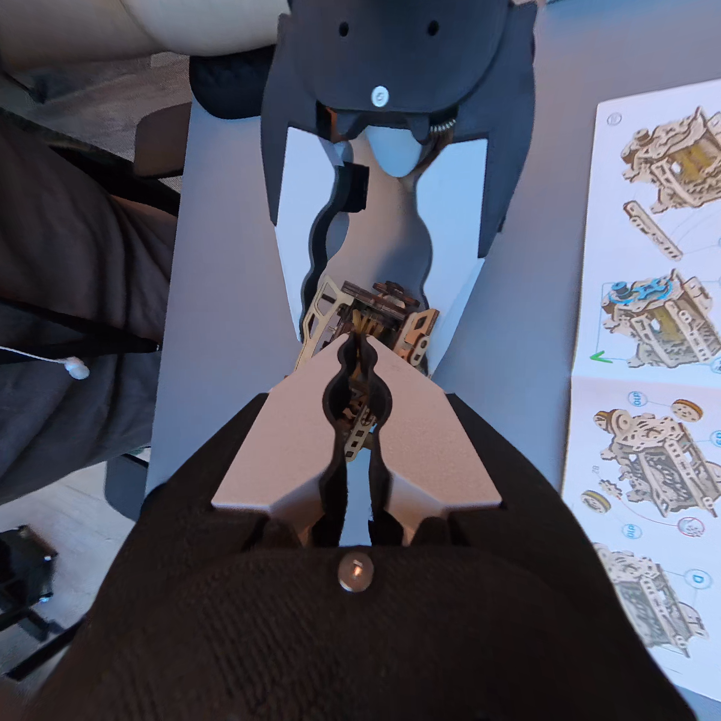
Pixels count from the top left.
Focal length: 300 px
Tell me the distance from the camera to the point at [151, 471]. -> Approx. 12 in.
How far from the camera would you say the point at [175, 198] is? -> Approx. 24 in.
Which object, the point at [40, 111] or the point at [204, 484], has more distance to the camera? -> The point at [40, 111].
